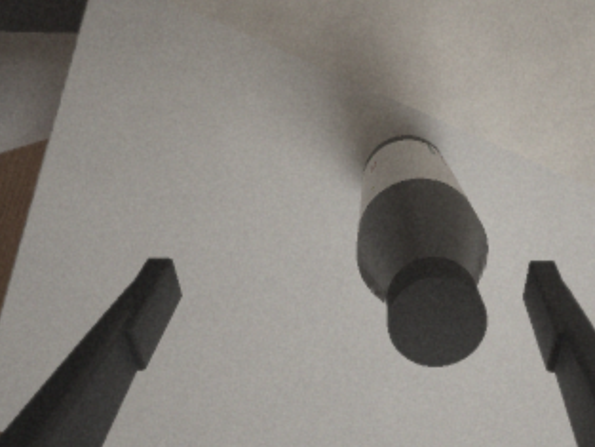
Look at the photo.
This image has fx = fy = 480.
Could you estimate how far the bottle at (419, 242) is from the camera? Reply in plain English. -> The distance from the camera to the bottle at (419, 242) is 15.9 cm.
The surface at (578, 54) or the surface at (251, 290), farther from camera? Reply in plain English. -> Of the pair the surface at (578, 54) and the surface at (251, 290), the one farther out is the surface at (251, 290).
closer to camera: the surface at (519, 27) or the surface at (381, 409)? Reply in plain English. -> Looking at the surface at (519, 27) and the surface at (381, 409), what sits nearer the lens is the surface at (519, 27).
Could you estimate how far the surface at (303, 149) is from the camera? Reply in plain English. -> The range from the camera to the surface at (303, 149) is 29.0 cm.
